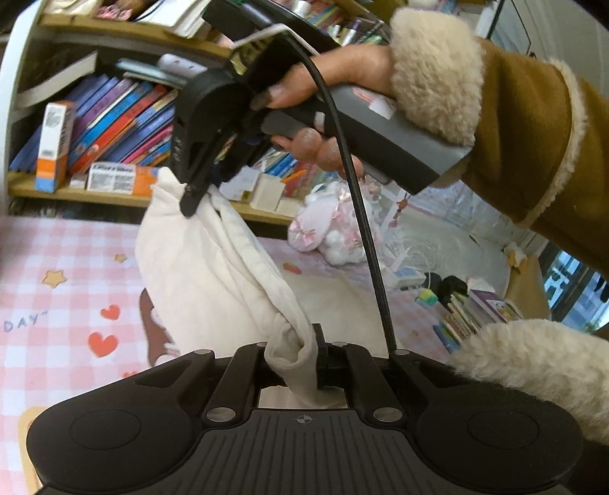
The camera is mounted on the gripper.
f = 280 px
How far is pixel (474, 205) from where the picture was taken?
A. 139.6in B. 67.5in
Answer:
B
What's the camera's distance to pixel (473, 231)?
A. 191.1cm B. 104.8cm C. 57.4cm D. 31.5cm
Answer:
A
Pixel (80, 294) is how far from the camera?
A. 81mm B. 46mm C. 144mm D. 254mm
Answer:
D
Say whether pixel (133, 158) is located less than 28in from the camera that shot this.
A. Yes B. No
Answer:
A
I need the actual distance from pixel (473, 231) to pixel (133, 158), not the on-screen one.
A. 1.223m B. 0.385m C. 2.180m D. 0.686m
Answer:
C
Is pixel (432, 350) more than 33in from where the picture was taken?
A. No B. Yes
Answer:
A
